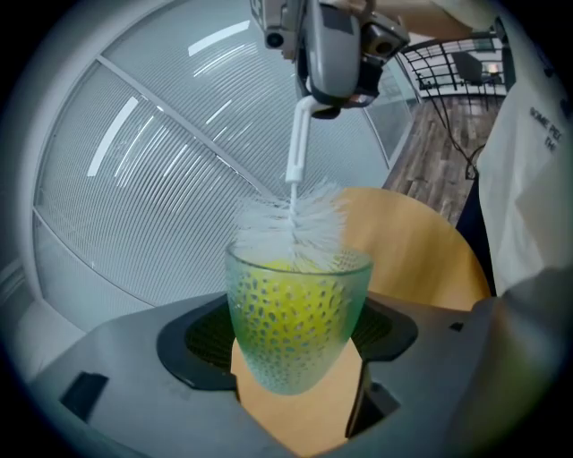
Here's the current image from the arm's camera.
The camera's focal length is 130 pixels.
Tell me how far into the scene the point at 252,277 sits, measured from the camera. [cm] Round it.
Around 5 centimeters.
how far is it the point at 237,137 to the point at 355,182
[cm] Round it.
I'd say 88 centimeters.
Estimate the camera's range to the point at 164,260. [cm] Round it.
Around 58 centimeters.
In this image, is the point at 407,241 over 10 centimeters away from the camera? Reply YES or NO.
YES
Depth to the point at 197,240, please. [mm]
Estimated at 639 millimeters.
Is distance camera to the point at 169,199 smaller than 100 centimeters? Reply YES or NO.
YES
